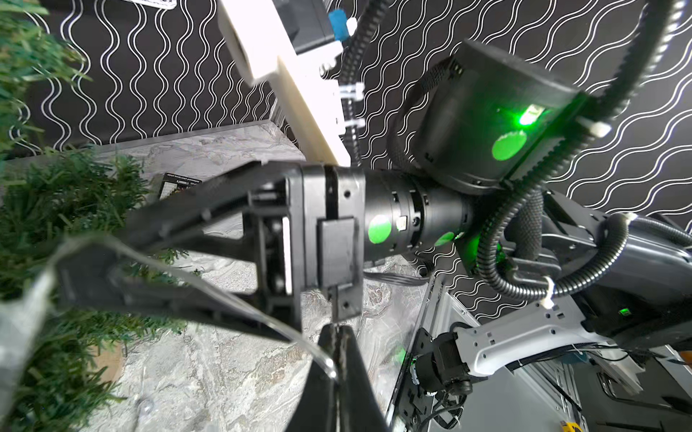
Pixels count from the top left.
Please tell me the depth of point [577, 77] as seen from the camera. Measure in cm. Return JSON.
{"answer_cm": 45.4}
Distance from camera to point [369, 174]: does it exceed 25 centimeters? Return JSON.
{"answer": false}
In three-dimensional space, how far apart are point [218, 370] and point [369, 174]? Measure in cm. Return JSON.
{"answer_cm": 38.9}
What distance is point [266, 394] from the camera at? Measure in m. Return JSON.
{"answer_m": 0.373}
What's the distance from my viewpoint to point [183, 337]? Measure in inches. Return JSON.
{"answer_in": 14.2}
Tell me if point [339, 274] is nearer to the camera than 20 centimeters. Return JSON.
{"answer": true}
